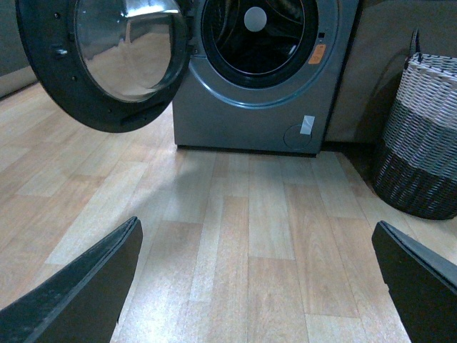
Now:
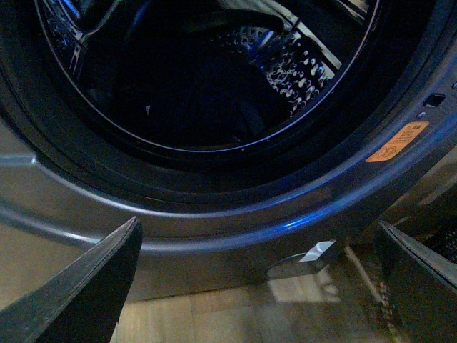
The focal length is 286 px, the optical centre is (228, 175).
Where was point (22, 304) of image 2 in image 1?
on the gripper
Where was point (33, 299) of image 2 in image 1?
on the gripper
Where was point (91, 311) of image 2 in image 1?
on the gripper
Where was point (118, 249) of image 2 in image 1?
on the gripper
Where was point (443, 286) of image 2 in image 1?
on the gripper
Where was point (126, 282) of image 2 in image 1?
on the gripper
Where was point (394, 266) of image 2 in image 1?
on the gripper
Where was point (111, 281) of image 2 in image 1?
on the gripper
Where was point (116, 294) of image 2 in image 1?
on the gripper
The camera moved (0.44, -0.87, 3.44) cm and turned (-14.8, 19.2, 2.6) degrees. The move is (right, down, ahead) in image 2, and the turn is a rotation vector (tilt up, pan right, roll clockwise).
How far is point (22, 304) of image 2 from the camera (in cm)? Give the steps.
Same point in image 1: it moves with the camera, so can't triangulate
Depth by eye ≈ 6.2 cm
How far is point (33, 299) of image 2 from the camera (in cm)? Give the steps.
Same point in image 1: it moves with the camera, so can't triangulate
Depth by eye ≈ 6.3 cm
